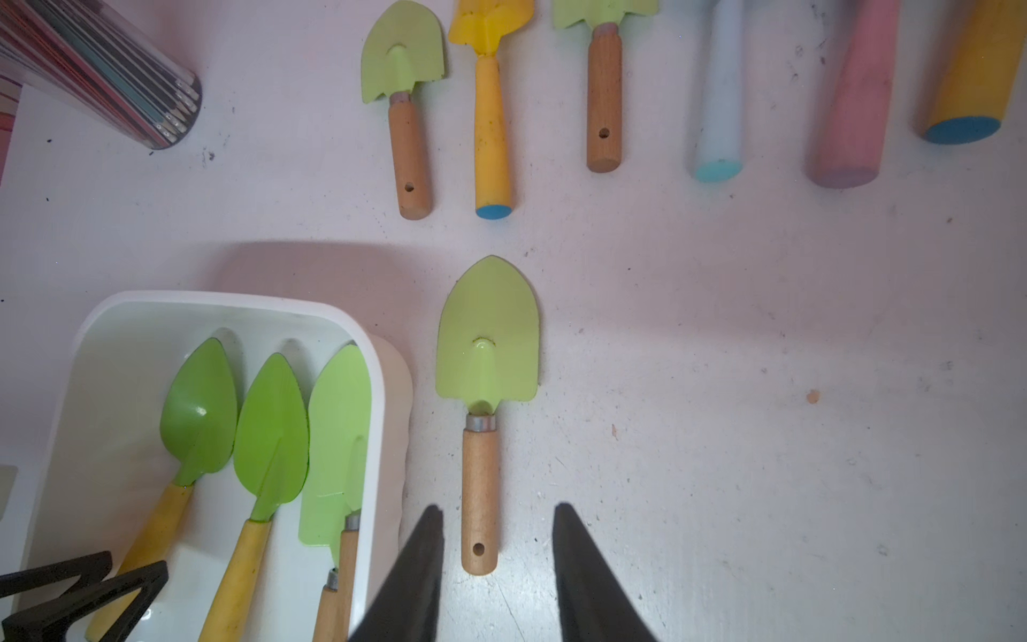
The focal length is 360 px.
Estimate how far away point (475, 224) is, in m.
0.267
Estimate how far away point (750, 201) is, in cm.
22.4
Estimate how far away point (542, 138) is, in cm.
26.3
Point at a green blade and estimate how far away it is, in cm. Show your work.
Position in the image: (487, 366)
Edges: (485, 413), (492, 256)
Size in the image = sqrt((492 - 485)**2 + (413 - 256)**2) = 157 px
Real size ~ 10.2 cm
Distance from the camera = focal length * real size / size in the image = 360 * 10.2 / 157 = 23.4 cm
